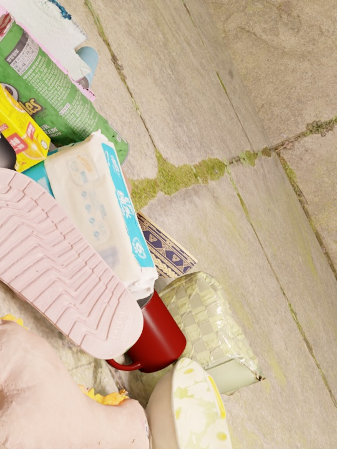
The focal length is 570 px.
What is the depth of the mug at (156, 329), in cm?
70.8
